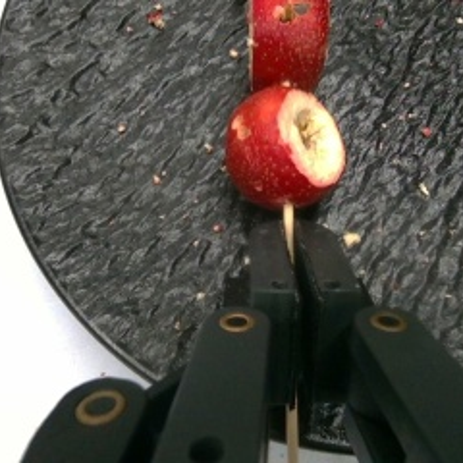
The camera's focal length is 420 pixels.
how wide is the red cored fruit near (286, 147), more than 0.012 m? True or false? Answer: True.
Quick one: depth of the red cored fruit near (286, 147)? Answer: The distance between the lens and the red cored fruit near (286, 147) is 9 cm.
